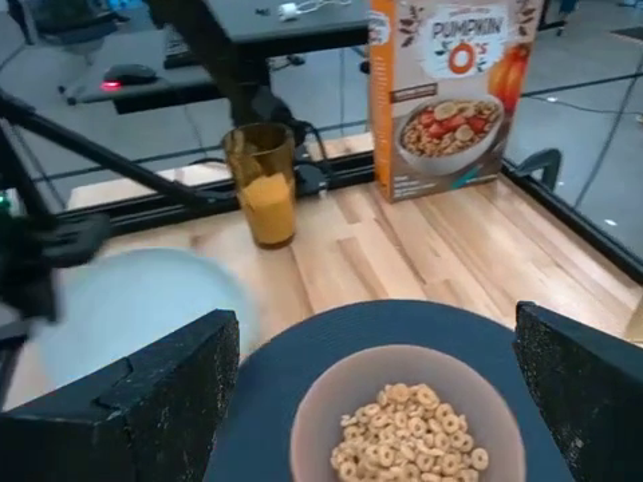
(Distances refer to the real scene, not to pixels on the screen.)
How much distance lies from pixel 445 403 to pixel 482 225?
0.32m

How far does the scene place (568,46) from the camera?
12.557 ft

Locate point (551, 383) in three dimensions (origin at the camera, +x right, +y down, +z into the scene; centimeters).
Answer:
(5.0, 3.1, 9.1)

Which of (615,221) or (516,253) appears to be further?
(615,221)

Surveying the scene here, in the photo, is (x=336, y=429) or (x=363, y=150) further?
(x=363, y=150)

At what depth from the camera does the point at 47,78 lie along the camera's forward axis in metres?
3.94

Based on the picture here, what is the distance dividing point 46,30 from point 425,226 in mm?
3700

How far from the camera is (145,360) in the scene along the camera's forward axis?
7.5 cm

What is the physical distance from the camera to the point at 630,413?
0.227 feet

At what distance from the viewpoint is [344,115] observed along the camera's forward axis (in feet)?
9.23

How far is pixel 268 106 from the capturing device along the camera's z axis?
0.60 meters

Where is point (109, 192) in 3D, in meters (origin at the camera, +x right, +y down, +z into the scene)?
(-0.366, -0.085, 0.767)

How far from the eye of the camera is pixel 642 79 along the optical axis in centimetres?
314.5

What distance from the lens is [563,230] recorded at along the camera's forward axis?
598mm

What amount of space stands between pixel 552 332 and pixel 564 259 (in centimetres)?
53.8

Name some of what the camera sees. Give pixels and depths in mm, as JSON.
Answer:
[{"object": "bowl", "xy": [385, 415], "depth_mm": 381}]

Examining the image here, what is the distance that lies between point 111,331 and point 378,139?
1.421ft

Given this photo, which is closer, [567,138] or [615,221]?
[615,221]
